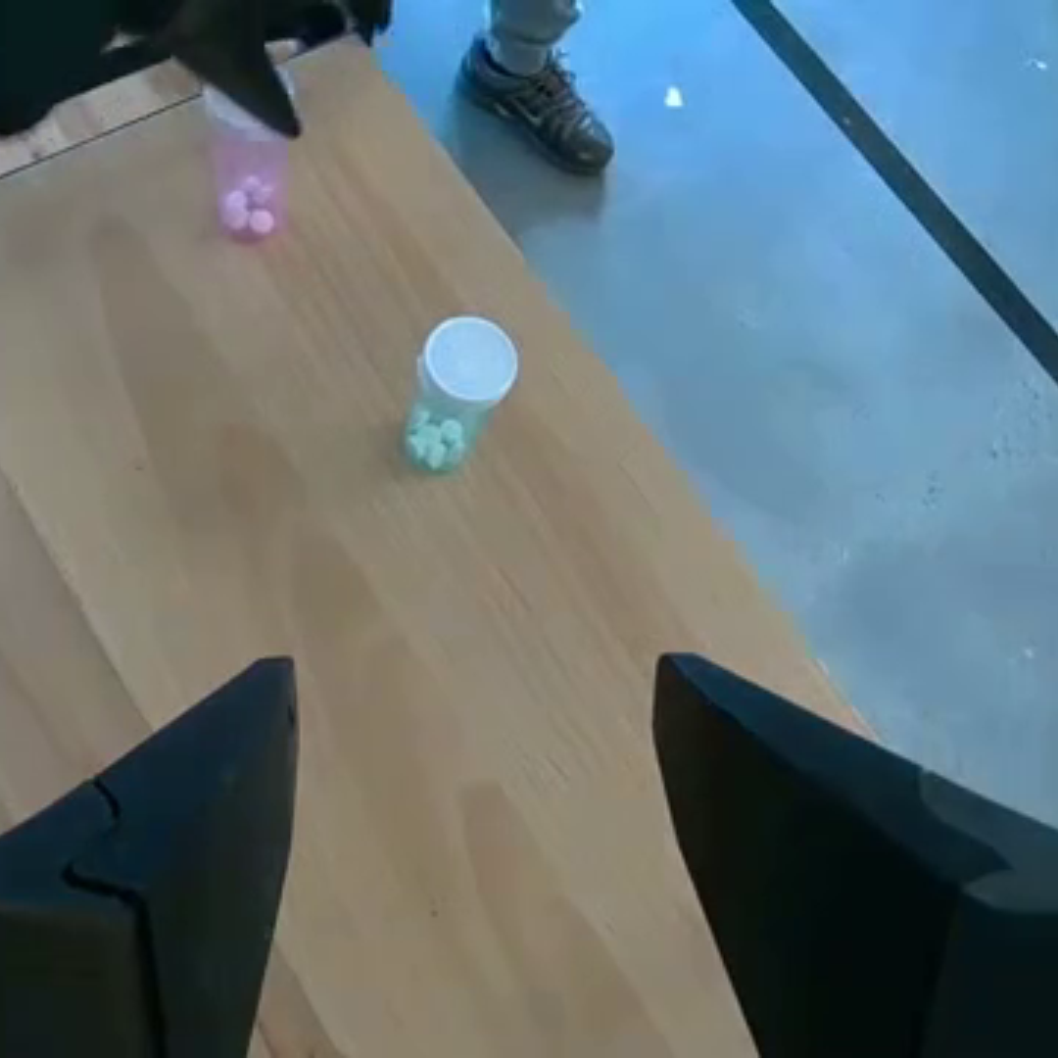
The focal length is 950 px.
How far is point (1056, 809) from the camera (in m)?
1.384
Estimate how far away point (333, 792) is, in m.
0.284
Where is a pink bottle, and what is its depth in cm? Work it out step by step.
Position in the image: (248, 148)
Edge pixels: (214, 166), (287, 158)
Span in pixels = sqrt((287 - 214)**2 + (166 - 158)**2) = 73 px
True span ~ 2.6 cm
Distance from the camera = focal length * true span / span in pixels = 950 * 2.6 / 73 = 33.8 cm
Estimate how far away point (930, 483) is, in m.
1.511
